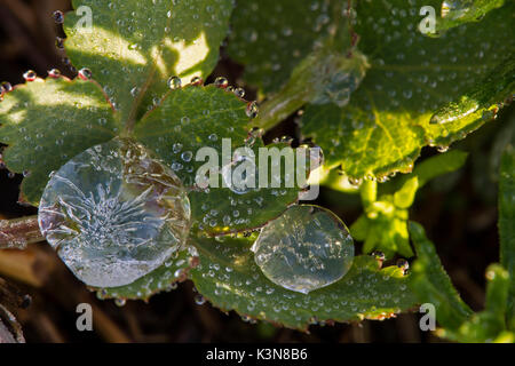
[request] Between the green leaf @ 294,308 and the translucent ice disc @ 115,213, how far is it? Report lengths in centimetres. Digits only.
[reply] 1.0
[request] Estimate how far from the lens the green leaf @ 294,308 is. Report lengths in centimetres. Digits only.
[reply] 3.9
